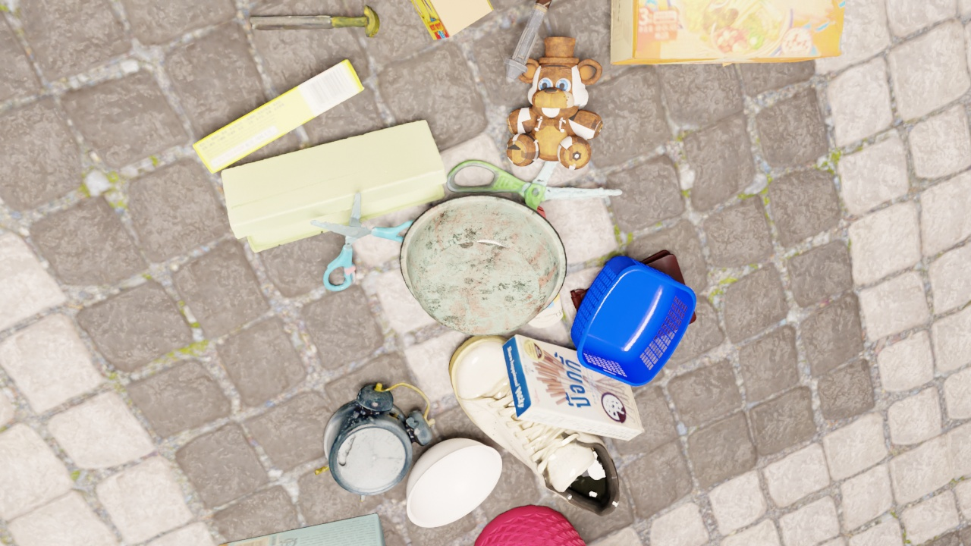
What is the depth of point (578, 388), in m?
0.68
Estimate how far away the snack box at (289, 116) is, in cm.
59.3
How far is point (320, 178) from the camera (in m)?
0.58
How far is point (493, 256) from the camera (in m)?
0.62
